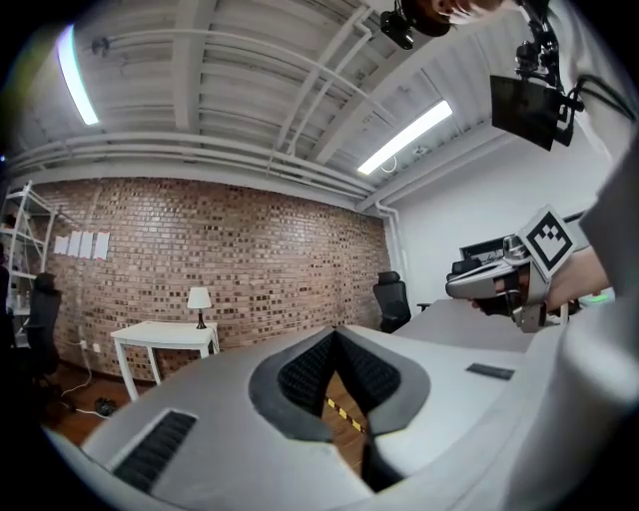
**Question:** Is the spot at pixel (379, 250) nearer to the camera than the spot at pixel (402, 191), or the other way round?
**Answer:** spot at pixel (402, 191)

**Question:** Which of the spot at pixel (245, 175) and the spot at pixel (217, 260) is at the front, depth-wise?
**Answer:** spot at pixel (217, 260)

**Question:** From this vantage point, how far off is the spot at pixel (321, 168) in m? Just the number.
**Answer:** 1.71

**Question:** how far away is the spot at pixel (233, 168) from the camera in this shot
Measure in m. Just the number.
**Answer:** 1.57

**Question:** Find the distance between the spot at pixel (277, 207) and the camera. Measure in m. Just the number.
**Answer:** 1.81

